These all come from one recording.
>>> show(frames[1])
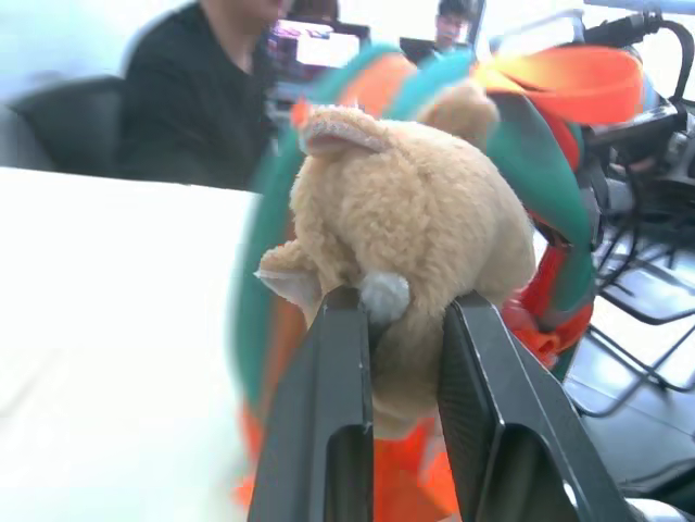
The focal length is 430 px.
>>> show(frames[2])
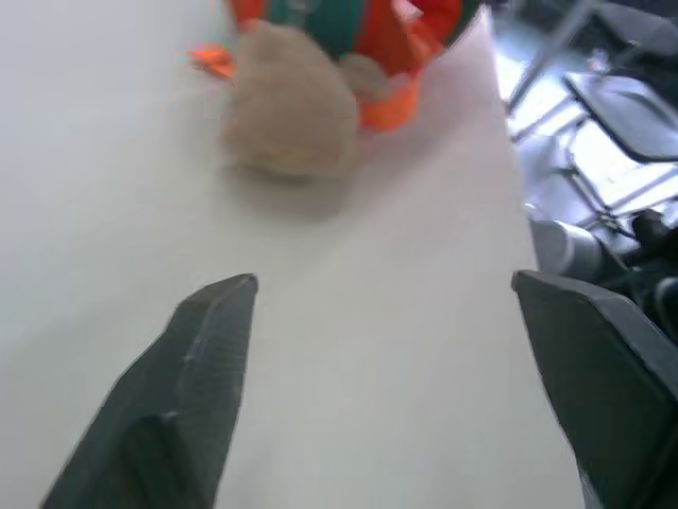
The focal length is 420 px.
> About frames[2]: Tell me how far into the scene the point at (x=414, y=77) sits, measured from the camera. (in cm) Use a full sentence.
From where the picture was taken, the point at (x=414, y=77) is about 24.4 cm away.
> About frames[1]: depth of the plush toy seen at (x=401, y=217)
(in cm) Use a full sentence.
The image puts the plush toy seen at (x=401, y=217) at a depth of 8.4 cm.
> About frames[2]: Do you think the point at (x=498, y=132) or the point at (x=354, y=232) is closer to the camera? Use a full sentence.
Between the point at (x=498, y=132) and the point at (x=354, y=232), the one more in the foreground is the point at (x=354, y=232).
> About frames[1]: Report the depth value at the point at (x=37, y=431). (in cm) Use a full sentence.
The point at (x=37, y=431) is at a depth of 28.6 cm.
